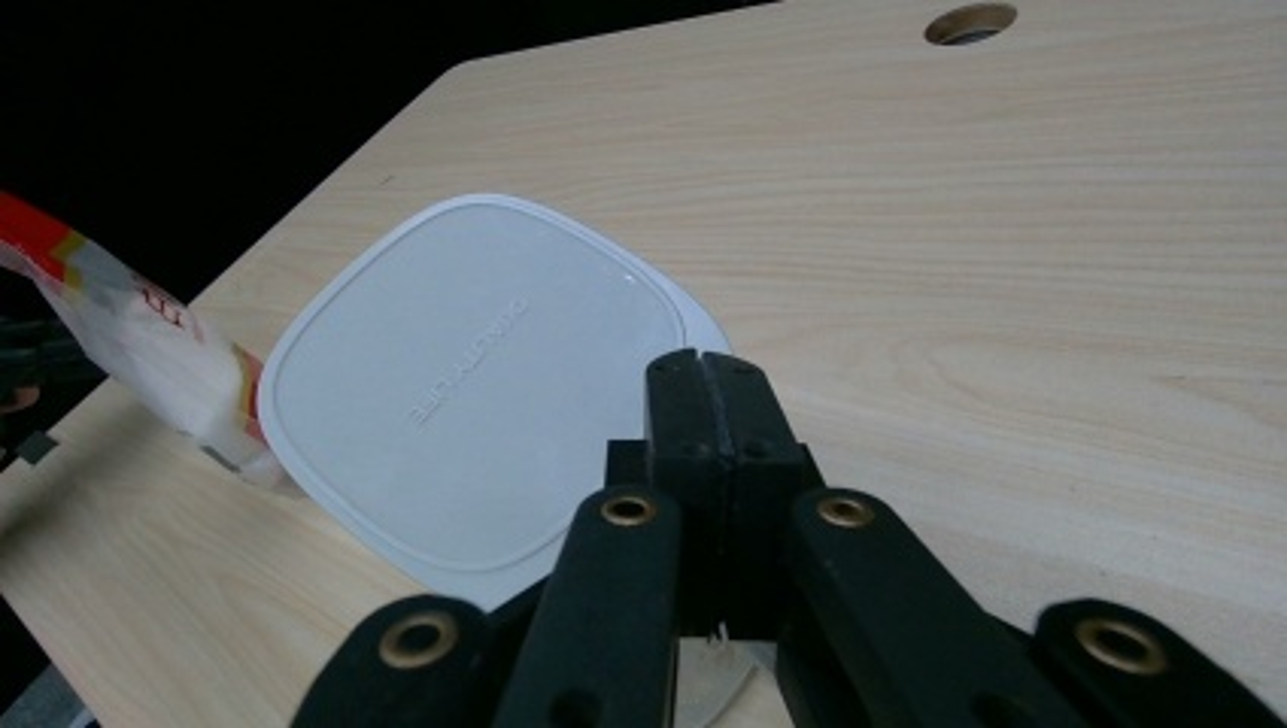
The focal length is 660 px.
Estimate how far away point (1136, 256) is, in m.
0.240
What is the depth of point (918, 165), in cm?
32.0
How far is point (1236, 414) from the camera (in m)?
0.193
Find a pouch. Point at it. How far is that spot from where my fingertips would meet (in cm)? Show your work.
Where the fingertips would meet: at (694, 414), depth ~ 11.2 cm
Pouch: at (135, 341), depth ~ 25.4 cm
Ahead = object depth - fingertip depth = 25.4 - 11.2 = 14.2 cm
Right of the fingertips ~ -20.6 cm
Down from the fingertips ~ -1.8 cm
Straight-line distance = sqrt(ahead**2 + right**2 + down**2) = sqrt(14.2**2 + (-20.6)**2 + (-1.8)**2) = 25.1 cm
